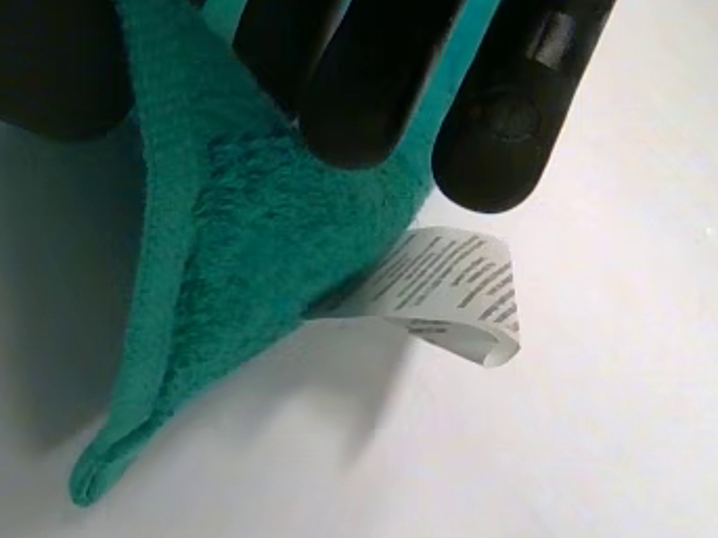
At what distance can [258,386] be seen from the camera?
0.18 metres

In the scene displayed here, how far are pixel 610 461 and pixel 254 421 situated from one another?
0.11 metres

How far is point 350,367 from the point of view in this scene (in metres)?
0.20

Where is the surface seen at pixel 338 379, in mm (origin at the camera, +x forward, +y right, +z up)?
(194, -5, -25)

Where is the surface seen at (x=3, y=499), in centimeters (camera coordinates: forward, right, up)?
(13.8, -6.1, -4.0)

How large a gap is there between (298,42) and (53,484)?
0.292 ft

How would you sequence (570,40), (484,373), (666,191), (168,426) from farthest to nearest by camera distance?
(666,191), (484,373), (168,426), (570,40)

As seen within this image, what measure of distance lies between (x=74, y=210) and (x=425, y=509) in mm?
102

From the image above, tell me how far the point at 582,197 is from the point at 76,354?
0.20 meters

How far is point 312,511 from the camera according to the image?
174 mm

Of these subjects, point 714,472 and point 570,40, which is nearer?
point 570,40

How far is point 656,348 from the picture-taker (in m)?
0.28

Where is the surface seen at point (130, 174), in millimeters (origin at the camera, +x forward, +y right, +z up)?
(185, -53, 22)

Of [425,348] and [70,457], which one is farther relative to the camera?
[425,348]

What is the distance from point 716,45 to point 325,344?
383mm

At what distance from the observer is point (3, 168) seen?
0.16 metres

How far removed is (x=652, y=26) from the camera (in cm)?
43.8

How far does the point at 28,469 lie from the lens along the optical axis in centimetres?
14.2

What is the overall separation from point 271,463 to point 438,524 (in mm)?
43

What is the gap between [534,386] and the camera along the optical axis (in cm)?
23.6

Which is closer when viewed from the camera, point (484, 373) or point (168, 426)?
point (168, 426)

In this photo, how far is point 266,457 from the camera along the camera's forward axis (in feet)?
0.57

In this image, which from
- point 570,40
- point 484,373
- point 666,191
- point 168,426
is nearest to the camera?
point 570,40
